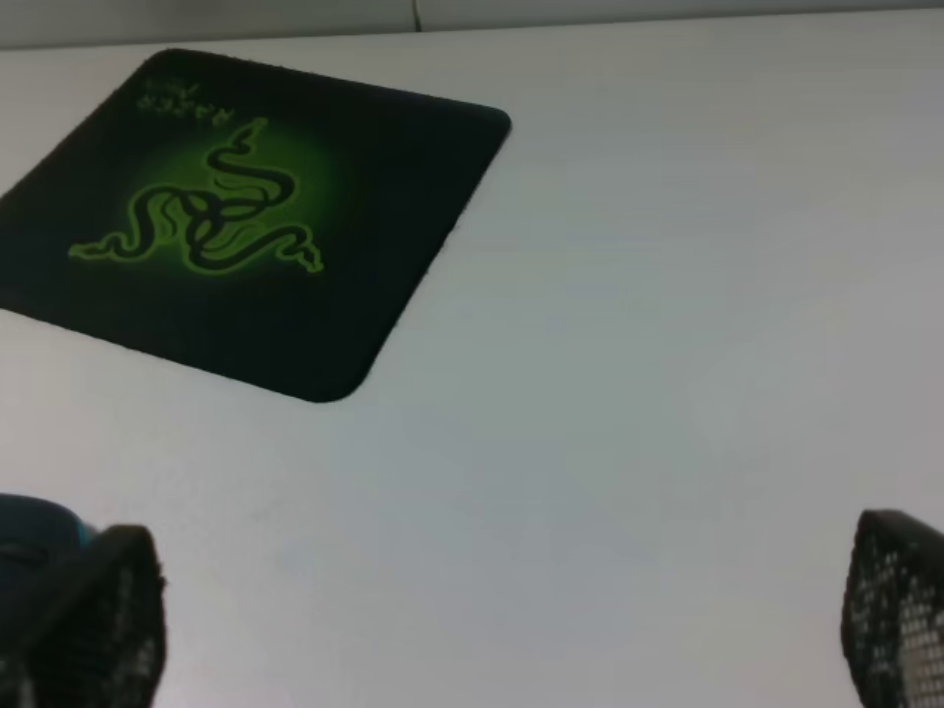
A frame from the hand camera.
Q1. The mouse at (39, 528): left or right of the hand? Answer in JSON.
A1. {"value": "left"}

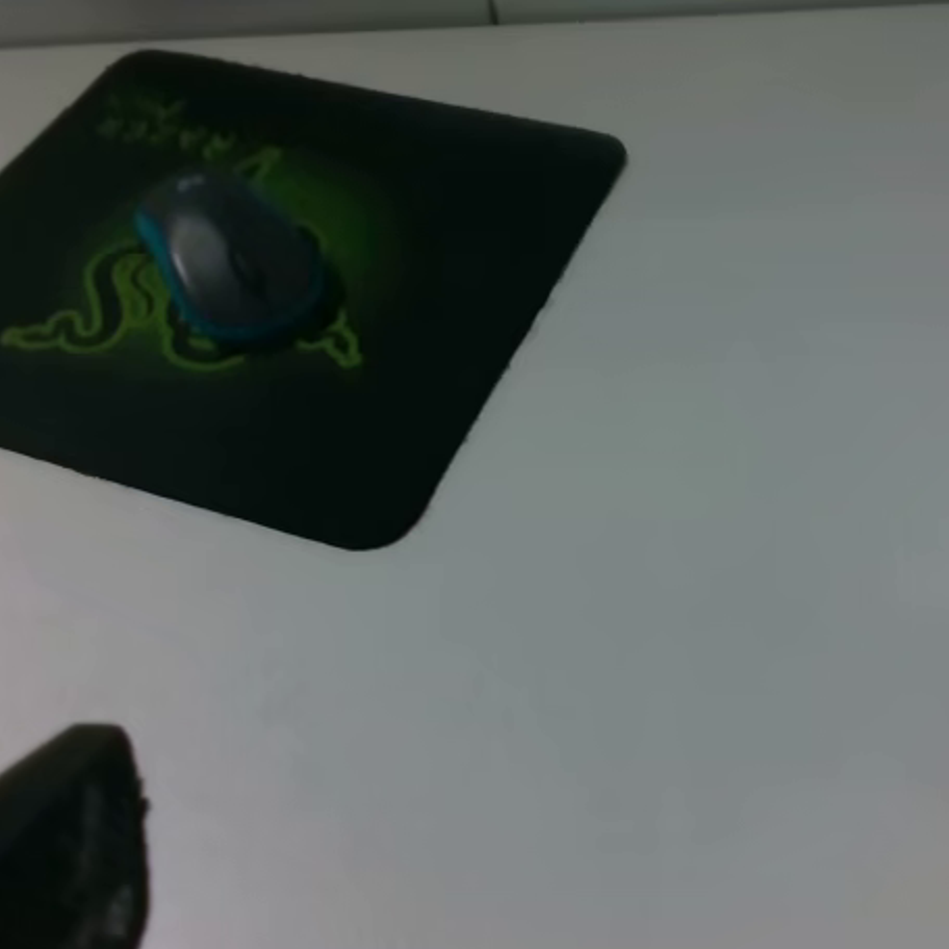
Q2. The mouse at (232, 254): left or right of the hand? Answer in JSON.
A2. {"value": "left"}

